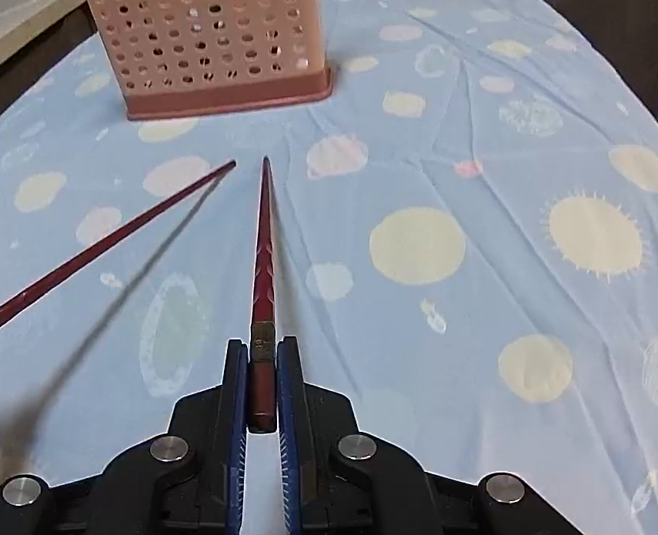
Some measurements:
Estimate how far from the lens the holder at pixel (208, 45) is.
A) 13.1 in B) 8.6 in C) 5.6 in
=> A
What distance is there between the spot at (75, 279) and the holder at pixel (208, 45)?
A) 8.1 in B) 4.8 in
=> A
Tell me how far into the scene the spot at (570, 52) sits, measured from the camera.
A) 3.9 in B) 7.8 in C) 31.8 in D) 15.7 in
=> D
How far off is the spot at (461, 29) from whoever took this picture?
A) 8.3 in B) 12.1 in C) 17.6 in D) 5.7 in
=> C
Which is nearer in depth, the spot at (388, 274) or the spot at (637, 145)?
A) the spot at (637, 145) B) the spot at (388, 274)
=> B
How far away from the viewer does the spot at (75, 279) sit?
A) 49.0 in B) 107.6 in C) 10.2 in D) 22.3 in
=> C
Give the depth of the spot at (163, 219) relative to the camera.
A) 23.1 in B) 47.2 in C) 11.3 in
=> C
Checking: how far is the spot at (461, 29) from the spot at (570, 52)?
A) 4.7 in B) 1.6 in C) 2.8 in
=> A
